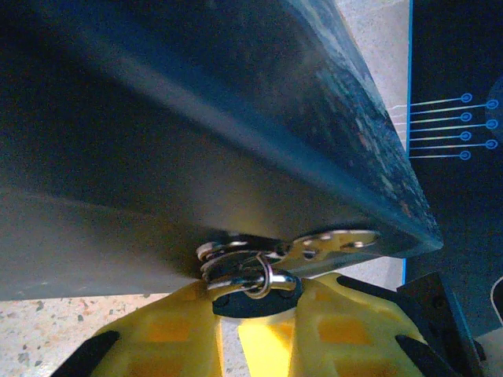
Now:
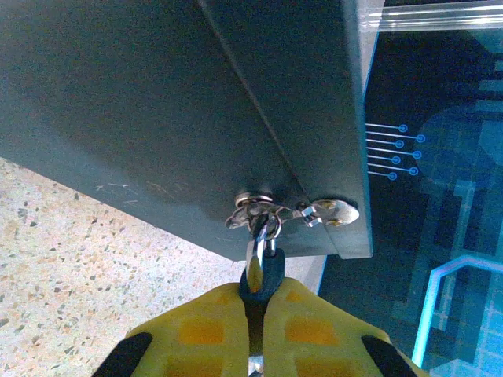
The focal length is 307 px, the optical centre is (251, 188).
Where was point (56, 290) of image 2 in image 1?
out of view
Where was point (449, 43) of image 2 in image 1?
out of view
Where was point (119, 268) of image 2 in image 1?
hidden
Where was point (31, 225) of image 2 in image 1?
[36, 364]
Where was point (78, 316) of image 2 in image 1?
out of view
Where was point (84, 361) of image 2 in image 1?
out of view
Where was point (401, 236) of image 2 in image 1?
[492, 223]
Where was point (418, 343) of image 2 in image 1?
out of view
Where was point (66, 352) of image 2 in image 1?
out of view
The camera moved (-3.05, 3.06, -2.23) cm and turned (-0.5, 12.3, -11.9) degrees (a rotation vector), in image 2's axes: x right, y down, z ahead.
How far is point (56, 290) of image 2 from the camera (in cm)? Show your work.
Match in image 1: out of view, so can't triangulate
Estimated depth: about 12.9 cm
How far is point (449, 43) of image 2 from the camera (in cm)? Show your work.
Match in image 1: out of view, so can't triangulate
Estimated depth: about 66.5 cm
